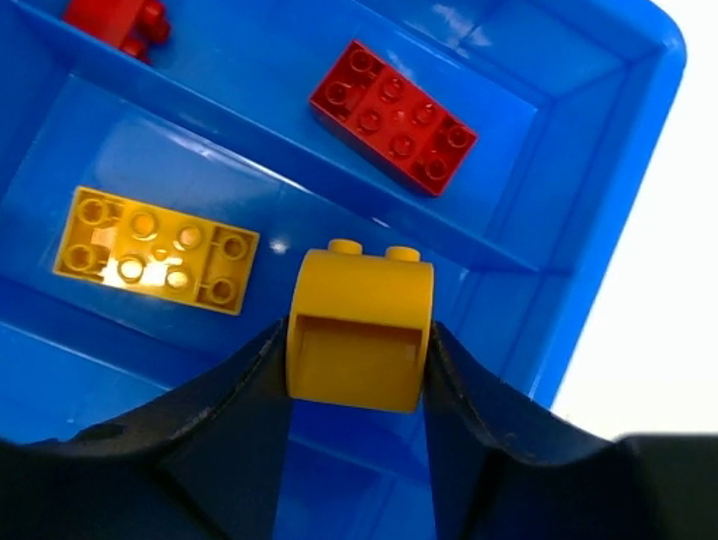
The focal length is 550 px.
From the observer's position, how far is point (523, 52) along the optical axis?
0.214m

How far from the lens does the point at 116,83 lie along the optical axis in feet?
0.636

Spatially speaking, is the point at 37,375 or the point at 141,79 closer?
the point at 141,79

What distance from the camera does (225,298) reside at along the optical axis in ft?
0.676

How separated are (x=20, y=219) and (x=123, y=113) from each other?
54mm

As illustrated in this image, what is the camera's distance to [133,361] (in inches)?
7.02

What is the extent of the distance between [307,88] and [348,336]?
0.129 m

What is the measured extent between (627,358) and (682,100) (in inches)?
5.33

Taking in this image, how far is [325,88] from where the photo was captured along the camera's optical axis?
213mm

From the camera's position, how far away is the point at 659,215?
0.273 m

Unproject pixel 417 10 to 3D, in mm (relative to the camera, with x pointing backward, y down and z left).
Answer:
(-218, -104, -23)

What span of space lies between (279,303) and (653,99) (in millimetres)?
155

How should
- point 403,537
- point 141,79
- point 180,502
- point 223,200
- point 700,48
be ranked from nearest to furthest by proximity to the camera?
point 180,502, point 141,79, point 403,537, point 223,200, point 700,48

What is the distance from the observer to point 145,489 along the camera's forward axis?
57 millimetres

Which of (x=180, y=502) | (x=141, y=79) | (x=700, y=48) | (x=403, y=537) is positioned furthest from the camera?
(x=700, y=48)

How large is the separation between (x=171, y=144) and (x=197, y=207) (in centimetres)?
2.6

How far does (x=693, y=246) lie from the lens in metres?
0.278

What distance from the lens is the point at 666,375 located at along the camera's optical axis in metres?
0.276

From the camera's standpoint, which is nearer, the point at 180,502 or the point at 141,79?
the point at 180,502

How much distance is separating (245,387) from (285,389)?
3.6cm

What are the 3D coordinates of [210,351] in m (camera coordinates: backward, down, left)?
(-0.221, 0.032, 0.059)

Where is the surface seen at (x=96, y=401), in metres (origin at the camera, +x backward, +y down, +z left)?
(-0.213, 0.050, 0.100)

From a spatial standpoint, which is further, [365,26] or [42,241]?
[365,26]
